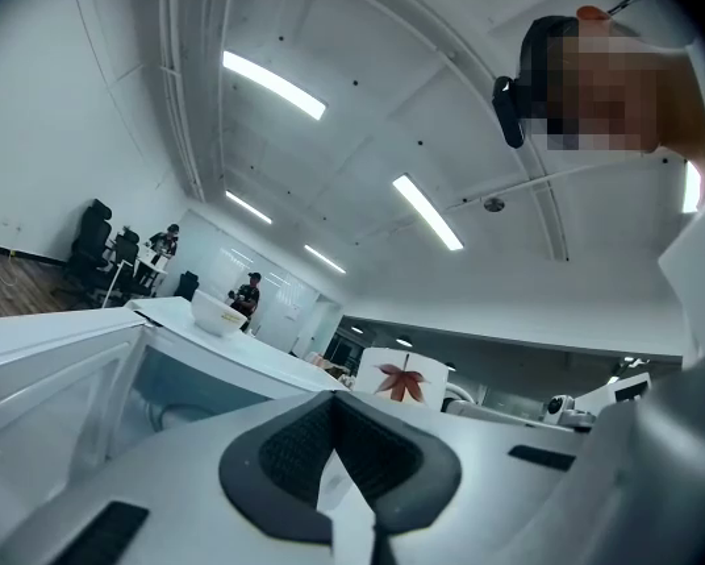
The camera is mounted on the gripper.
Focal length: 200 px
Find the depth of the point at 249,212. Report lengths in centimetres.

500.5 centimetres.

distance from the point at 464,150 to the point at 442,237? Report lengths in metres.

1.130 metres.

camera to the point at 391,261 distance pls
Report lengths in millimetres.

5253 millimetres.

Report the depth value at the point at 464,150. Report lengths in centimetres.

206.5 centimetres.

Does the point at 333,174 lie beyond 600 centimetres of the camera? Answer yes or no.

No.

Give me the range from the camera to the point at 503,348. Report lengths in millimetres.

5272 millimetres.

